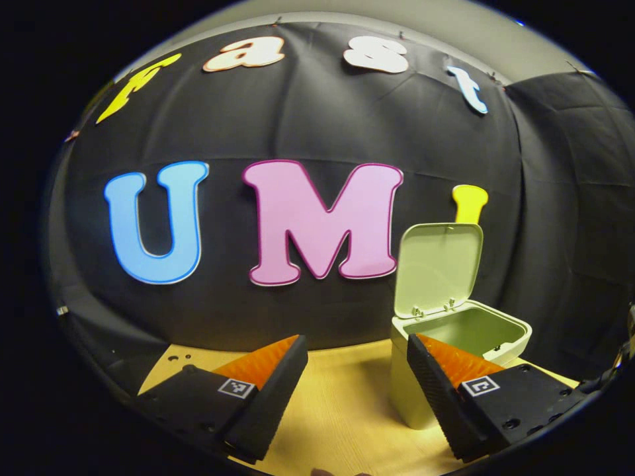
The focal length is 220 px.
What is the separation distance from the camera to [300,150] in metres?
0.432

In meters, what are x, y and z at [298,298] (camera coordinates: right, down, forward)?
(-0.049, 0.166, 0.495)

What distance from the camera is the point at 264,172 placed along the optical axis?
42.6 cm

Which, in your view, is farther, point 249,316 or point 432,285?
point 249,316

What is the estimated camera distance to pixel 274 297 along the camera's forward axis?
48.5 centimetres

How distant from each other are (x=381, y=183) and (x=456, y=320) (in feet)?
1.315

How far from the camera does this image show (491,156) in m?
0.499

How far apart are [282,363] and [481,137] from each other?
2.749 feet

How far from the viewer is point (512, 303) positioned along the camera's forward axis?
54.6 centimetres

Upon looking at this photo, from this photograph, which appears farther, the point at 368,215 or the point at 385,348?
the point at 385,348

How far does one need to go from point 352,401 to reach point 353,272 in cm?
37.2

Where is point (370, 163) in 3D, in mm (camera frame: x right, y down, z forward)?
(118, -201, 459)

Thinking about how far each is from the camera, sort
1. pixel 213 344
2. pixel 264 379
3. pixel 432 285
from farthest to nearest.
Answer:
pixel 213 344, pixel 432 285, pixel 264 379

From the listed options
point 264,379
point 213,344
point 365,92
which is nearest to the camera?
point 264,379

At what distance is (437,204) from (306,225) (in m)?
0.351

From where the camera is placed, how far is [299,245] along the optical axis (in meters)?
0.466

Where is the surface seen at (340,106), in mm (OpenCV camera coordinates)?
(39, -369, 425)

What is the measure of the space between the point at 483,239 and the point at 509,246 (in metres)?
0.193

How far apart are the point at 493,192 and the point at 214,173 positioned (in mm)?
826

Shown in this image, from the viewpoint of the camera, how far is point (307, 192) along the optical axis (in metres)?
0.448

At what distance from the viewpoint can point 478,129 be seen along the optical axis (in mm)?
479

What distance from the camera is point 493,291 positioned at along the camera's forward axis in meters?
0.582

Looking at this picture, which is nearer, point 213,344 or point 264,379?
point 264,379
